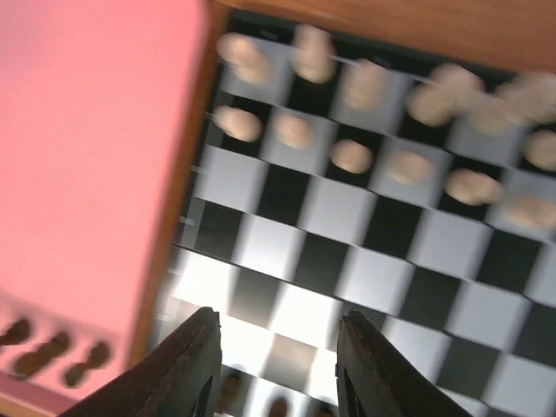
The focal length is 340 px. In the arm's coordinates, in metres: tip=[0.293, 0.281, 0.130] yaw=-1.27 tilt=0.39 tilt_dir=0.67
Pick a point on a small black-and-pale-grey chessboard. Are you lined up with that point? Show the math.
Small black-and-pale-grey chessboard: at (288, 241)
Going straight down, the gripper lands at: (309, 251)
Error right in the picture: about -0.012 m
Error up in the picture: about 0.006 m
Picture right, in the arm's axes = (cos(yaw), sin(yaw)) = (cos(-1.27), sin(-1.27)) = (0.296, -0.955)
Picture up, in the arm's axes = (-sin(yaw), cos(yaw)) = (0.955, 0.296)
Move = error right * picture right + error up * picture up = -0.012 * (0.296, -0.955) + 0.006 * (0.955, 0.296) = (0.002, 0.013) m
Goal = tip + move = (0.293, 0.281) + (0.002, 0.013) = (0.295, 0.294) m
Length of the move = sqrt(0.002^2 + 0.013^2) = 0.013 m
Lined up (within 0.02 m)? 0.013 < 0.02, so yes
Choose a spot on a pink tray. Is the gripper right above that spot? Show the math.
Pink tray: at (97, 73)
Going straight down, the gripper lands at: (309, 251)
Error right in the picture: about -0.140 m
Error up in the picture: about 0.109 m
Picture right, in the arm's axes = (cos(yaw), sin(yaw)) = (cos(-1.27), sin(-1.27)) = (0.296, -0.955)
Picture up, in the arm's axes = (-sin(yaw), cos(yaw)) = (0.955, 0.296)
Move = error right * picture right + error up * picture up = -0.140 * (0.296, -0.955) + 0.109 * (0.955, 0.296) = (0.063, 0.166) m
Goal = tip + move = (0.293, 0.281) + (0.063, 0.166) = (0.356, 0.447) m
Length of the move = sqrt(0.063^2 + 0.166^2) = 0.178 m
Lined up (within 0.02 m)? 0.178 >= 0.02, so no
